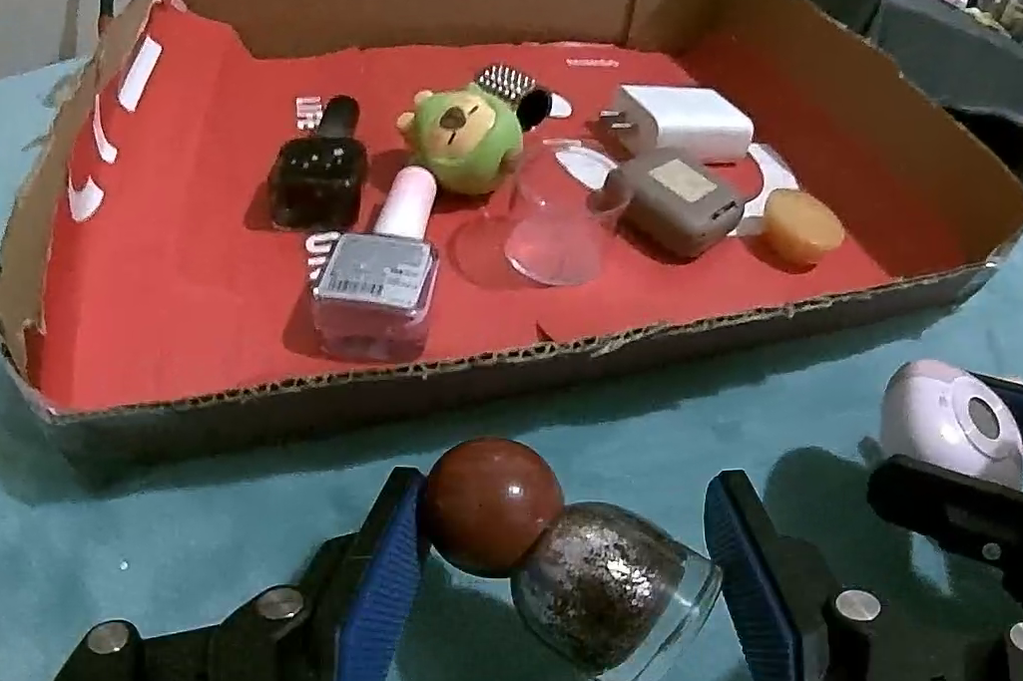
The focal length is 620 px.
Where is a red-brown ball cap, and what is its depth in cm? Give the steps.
Position in the image: (495, 504)
Edges: (435, 461), (536, 543)
Size in pixels = sqrt((536 - 435)^2 + (543 - 461)^2) = 130 px
True size: about 2.3 cm
Depth = focal length * true size / size in pixels = 620 * 2.3 / 130 = 11.0 cm
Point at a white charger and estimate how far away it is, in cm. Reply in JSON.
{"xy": [687, 118], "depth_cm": 27.1}
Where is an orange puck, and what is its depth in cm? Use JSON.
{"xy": [800, 228], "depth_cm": 23.9}
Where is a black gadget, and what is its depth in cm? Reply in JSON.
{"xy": [316, 174], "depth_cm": 19.8}
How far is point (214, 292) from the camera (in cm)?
17.1
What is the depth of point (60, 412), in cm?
10.1
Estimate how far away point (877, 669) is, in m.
0.06
